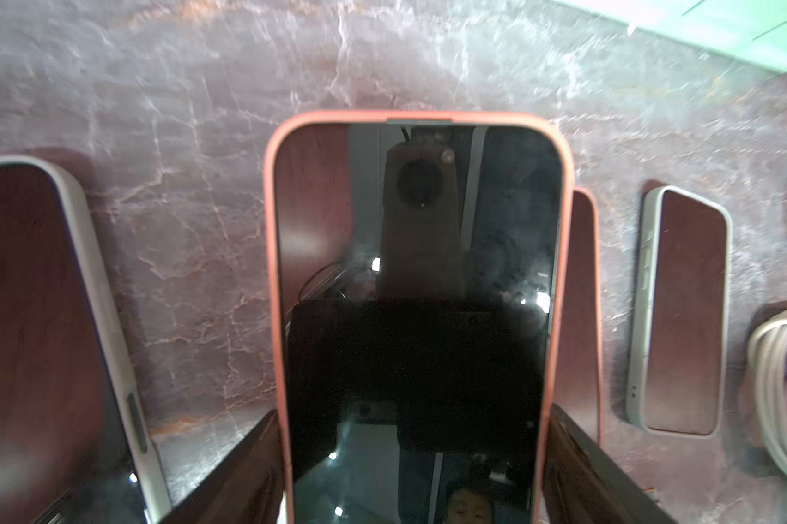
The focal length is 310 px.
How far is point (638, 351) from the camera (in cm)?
20.0
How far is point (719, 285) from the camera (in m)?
0.22
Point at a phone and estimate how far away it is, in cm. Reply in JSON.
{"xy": [679, 329], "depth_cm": 20.7}
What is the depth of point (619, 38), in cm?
22.4
